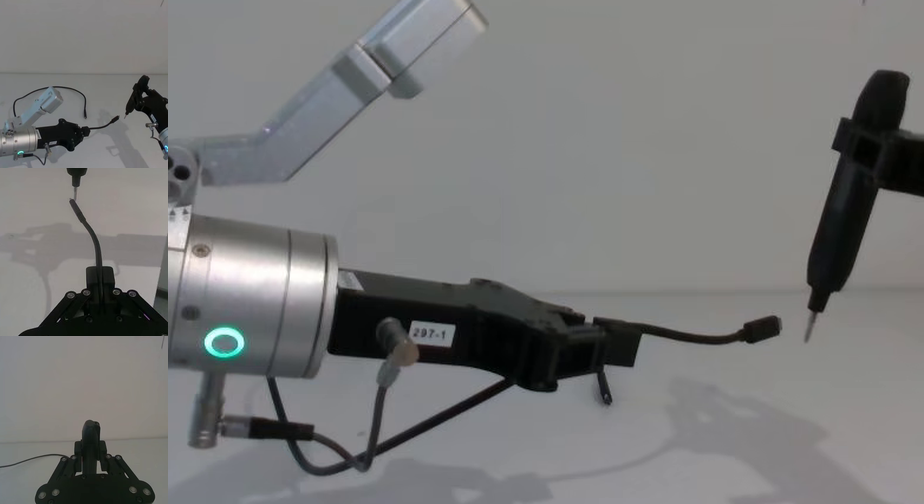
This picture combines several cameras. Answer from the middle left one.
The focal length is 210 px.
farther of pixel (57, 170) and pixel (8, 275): Pixel (57, 170).
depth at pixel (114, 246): 343 mm.
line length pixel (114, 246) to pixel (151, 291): 95 mm.
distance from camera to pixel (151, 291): 283 mm.
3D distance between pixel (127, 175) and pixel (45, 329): 481 mm.
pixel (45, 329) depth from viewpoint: 106 mm.
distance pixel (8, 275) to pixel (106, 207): 229 mm.
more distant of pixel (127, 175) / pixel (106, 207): Pixel (127, 175).
